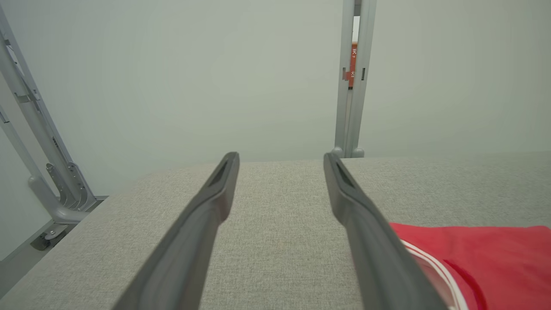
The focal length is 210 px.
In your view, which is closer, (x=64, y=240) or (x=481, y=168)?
(x=64, y=240)

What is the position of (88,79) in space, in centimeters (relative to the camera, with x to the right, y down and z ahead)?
(-59.3, -21.1, 63.6)

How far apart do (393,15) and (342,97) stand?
0.24m

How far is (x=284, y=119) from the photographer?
2.266 ft

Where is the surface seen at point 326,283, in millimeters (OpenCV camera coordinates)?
(47, 129, 195)

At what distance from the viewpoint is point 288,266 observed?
0.21 metres

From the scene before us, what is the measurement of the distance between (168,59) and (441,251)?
726mm

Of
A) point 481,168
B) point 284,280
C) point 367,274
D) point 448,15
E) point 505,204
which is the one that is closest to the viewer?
point 367,274

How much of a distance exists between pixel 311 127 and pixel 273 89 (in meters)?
0.18

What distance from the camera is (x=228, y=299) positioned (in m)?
0.19

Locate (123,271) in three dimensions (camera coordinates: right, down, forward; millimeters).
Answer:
(-169, 138, 223)

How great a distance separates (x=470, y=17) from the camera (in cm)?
53.0

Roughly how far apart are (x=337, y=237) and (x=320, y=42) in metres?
0.53

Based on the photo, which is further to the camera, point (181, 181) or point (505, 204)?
point (181, 181)

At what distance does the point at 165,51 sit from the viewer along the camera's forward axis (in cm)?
60.2

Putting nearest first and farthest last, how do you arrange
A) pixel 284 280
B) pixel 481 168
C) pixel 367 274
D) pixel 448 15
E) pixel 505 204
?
1. pixel 367 274
2. pixel 284 280
3. pixel 505 204
4. pixel 481 168
5. pixel 448 15

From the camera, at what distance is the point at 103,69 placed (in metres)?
0.62

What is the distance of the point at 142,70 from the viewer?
2.056ft

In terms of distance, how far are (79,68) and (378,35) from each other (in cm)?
88.8

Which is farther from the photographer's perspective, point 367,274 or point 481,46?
point 481,46

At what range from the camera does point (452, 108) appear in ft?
2.10

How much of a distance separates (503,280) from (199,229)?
0.763 feet

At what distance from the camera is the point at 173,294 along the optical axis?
5.0 centimetres
